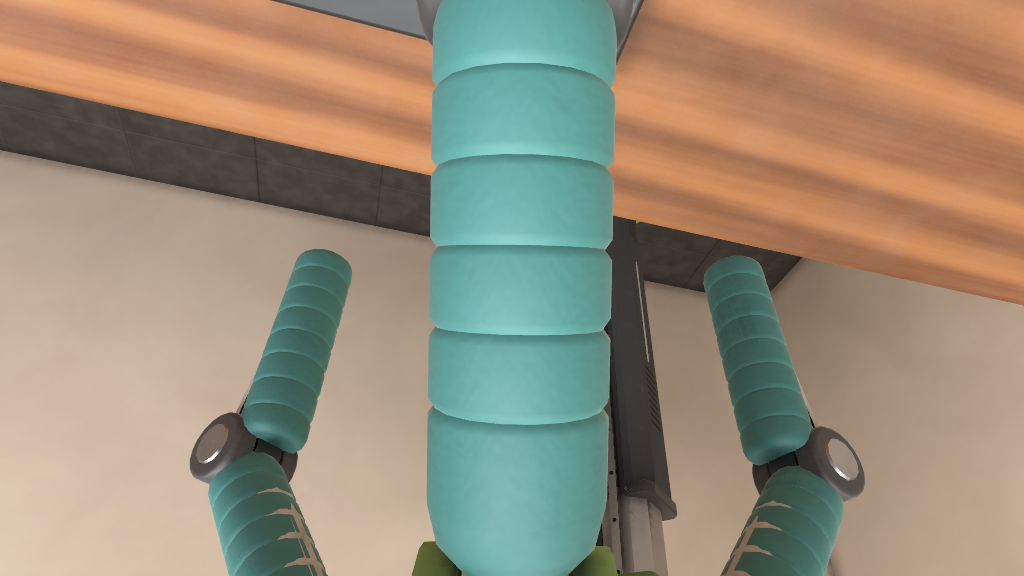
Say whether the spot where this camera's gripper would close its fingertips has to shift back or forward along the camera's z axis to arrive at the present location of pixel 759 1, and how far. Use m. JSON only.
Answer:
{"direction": "forward", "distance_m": 0.169}

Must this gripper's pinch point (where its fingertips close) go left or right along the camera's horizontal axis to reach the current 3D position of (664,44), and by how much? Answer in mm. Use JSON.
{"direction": "right", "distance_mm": 75}

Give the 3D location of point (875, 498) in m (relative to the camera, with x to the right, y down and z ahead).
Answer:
(0.766, 0.443, 1.298)

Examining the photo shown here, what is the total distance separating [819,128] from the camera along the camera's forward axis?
0.354 meters

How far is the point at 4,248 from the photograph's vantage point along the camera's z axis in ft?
4.430

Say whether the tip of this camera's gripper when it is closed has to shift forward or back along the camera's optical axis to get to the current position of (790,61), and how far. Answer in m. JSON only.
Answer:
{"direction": "forward", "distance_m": 0.192}

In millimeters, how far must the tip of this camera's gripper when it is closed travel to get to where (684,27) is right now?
226

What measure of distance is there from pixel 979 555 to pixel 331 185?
5.031 feet

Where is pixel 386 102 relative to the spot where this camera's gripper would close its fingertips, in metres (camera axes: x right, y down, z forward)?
(-0.075, -0.082, 0.220)

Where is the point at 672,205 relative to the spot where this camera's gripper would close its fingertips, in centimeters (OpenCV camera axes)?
(10.2, -3.0, 27.3)

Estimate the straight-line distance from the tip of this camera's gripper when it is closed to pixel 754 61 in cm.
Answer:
24.8

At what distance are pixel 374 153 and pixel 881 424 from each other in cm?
133.8

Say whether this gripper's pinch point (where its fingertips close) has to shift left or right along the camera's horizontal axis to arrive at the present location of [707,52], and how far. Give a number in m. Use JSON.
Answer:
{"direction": "right", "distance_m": 0.098}

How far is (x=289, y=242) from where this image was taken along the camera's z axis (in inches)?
61.21

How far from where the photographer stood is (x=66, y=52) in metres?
0.334

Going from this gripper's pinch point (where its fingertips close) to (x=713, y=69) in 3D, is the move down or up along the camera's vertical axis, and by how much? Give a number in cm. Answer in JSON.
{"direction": "up", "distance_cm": 9.2}

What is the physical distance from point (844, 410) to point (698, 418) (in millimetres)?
328

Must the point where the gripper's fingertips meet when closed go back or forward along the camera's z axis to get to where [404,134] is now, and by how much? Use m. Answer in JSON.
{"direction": "forward", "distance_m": 0.237}

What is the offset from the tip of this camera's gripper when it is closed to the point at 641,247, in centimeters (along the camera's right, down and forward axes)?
(35.1, -8.7, 155.8)

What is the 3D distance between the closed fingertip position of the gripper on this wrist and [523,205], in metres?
0.092
